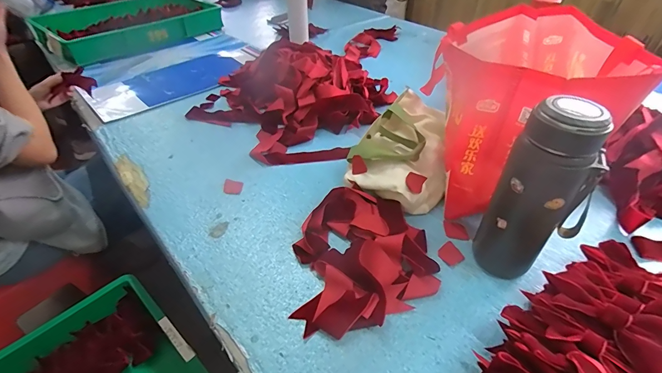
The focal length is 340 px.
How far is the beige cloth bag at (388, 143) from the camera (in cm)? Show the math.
Edges: (407, 87), (407, 213)
True span ≈ 23.1 cm
Span in the image = 213 − 87 = 126 px
Distance = focal length × true span ÷ span in the image = 340 × 23.1 ÷ 126 = 62.3 cm
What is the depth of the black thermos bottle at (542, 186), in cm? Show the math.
Edges: (587, 99), (504, 279)
True span ≈ 24.9 cm
Span in the image = √((587 − 504)² + (279 − 99)²) = 198 px
Distance = focal length × true span ÷ span in the image = 340 × 24.9 ÷ 198 = 42.8 cm
